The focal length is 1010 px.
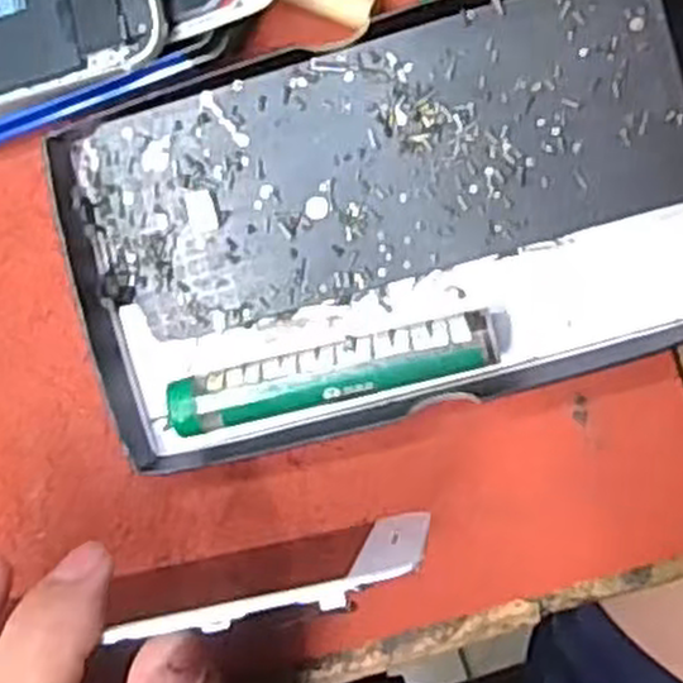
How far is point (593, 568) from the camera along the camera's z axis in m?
0.298

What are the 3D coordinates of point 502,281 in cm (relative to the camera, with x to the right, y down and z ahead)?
(4.6, -1.7, 28.7)

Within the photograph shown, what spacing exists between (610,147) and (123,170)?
13.6cm

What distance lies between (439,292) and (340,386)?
4.0 cm

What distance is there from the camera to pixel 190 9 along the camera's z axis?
26.7 centimetres

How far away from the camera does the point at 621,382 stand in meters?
0.288

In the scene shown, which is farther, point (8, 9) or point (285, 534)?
point (285, 534)

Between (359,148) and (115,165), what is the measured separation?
0.232 ft

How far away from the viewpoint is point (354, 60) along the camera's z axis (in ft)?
0.898

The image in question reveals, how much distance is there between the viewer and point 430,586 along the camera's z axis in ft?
0.998

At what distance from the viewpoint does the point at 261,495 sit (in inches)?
11.95

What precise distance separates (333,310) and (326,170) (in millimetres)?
43

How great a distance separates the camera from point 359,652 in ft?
1.008

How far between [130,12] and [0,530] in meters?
0.160

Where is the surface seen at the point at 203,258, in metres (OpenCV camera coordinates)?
(-0.039, -0.024, 0.287)

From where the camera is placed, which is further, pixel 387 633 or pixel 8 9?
pixel 387 633

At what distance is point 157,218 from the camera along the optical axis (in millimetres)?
287

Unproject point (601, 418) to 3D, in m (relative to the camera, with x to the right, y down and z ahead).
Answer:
(0.075, 0.022, 0.291)

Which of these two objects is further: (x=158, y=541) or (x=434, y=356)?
(x=158, y=541)

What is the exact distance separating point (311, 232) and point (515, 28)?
78 mm

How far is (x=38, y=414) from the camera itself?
310 mm
